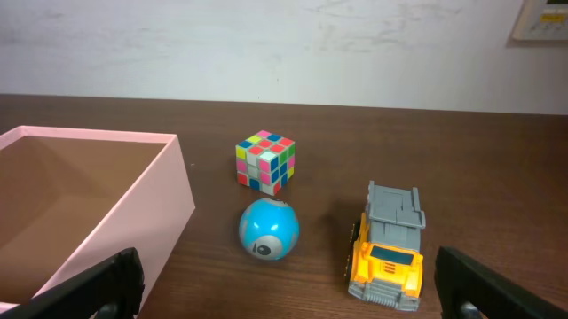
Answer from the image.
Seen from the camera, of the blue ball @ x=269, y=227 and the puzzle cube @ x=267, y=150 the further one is the puzzle cube.
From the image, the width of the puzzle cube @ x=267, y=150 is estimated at 0.08 m.
